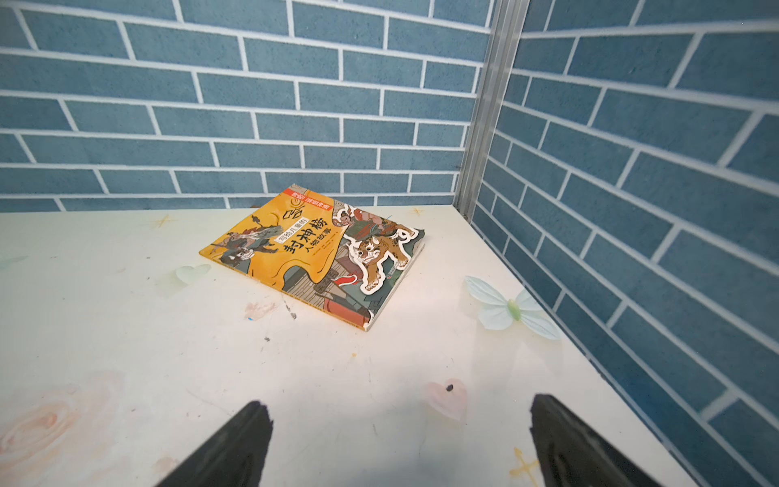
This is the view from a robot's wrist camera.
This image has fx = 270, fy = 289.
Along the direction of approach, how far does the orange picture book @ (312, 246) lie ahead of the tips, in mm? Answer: 256
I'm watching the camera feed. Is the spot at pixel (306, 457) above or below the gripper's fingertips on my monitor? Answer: below
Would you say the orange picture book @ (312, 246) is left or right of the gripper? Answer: left
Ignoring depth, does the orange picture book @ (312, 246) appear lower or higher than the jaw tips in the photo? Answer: higher
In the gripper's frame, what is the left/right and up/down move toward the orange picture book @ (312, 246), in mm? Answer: left 107 / down 63
